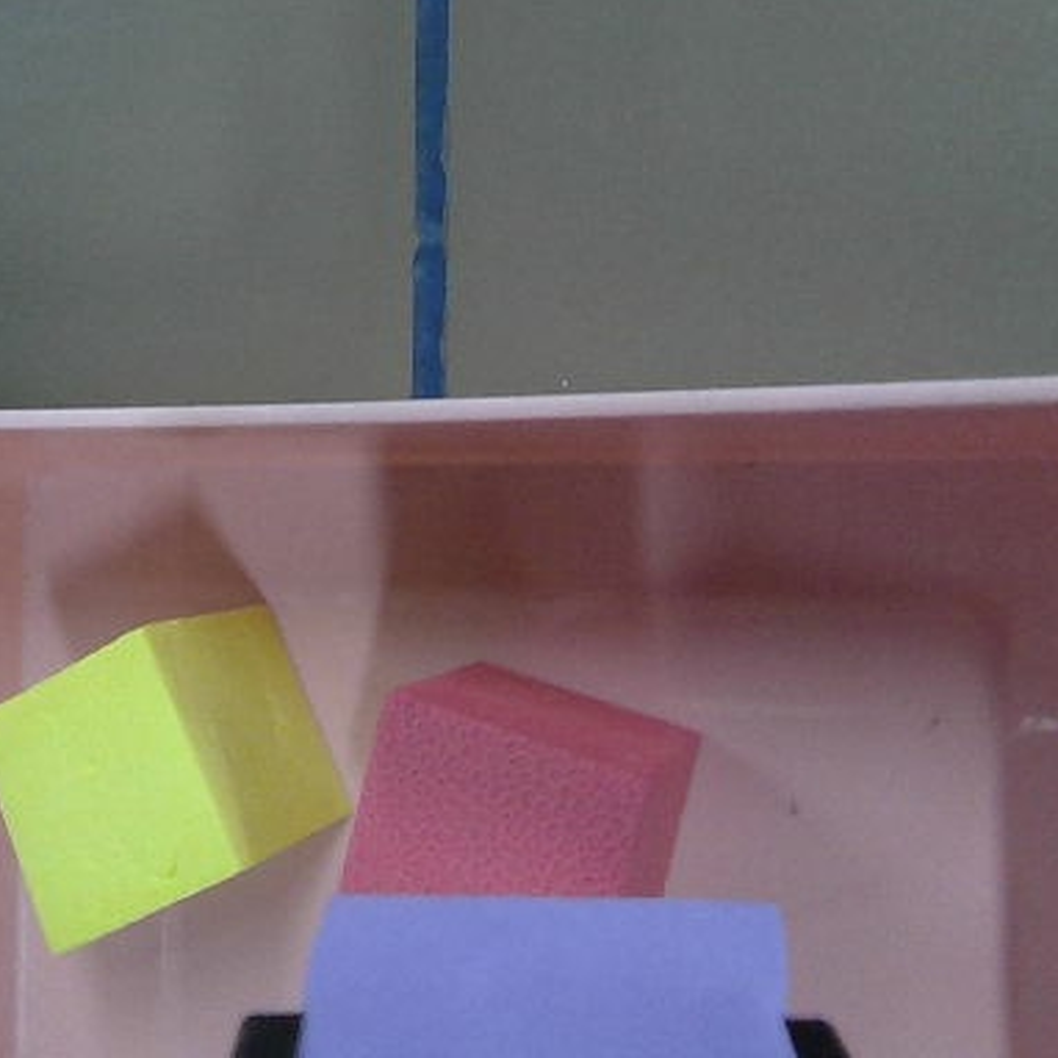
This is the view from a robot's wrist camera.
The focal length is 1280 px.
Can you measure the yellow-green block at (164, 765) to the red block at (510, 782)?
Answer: 3.3 inches
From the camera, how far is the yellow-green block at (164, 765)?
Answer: 11.5 inches
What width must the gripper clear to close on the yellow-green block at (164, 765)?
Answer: 3.1 inches
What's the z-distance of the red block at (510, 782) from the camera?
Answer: 10.2 inches
